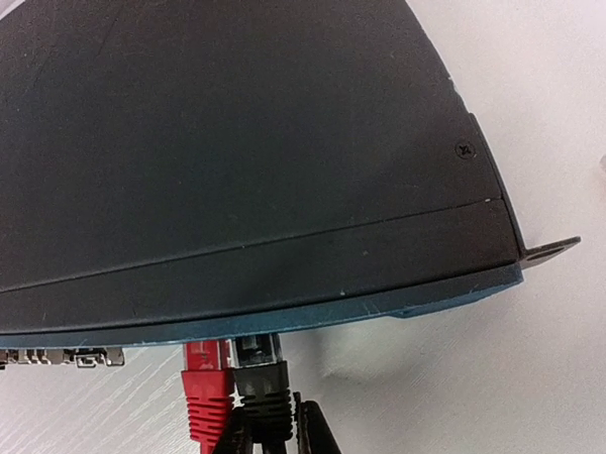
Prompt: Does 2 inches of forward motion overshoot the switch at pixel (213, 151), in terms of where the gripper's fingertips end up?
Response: yes

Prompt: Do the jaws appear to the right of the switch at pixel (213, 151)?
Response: yes

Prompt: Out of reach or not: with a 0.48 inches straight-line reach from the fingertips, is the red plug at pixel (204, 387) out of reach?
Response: yes

